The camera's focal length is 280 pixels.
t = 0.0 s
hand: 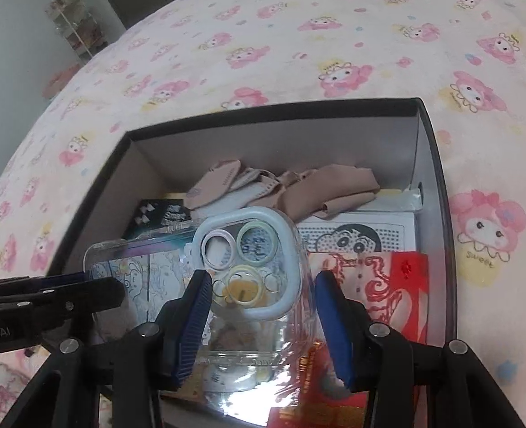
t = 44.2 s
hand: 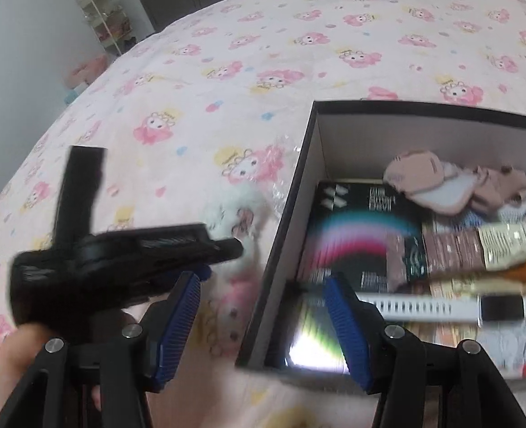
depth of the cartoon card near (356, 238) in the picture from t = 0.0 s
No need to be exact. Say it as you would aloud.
two hundred millimetres

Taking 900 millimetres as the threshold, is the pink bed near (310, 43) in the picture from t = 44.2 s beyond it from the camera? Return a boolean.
false

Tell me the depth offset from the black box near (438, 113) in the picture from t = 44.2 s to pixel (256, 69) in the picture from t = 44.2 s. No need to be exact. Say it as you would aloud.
two hundred ninety-three millimetres

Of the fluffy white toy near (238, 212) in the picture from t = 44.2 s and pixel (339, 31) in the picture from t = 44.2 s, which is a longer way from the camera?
pixel (339, 31) in the picture from t = 44.2 s

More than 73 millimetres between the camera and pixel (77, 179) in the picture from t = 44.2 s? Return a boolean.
true

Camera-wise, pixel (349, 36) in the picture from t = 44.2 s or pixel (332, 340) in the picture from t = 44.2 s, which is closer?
pixel (332, 340) in the picture from t = 44.2 s

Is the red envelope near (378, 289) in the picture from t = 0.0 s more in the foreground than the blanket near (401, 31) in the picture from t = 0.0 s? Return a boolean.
true

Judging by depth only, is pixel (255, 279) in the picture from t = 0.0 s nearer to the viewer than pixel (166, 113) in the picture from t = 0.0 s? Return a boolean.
true

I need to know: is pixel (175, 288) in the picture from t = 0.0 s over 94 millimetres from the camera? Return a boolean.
true

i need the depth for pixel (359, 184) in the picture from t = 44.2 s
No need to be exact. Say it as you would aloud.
two hundred sixty-one millimetres

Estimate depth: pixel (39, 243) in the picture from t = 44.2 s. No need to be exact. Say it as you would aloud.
three hundred sixty-eight millimetres

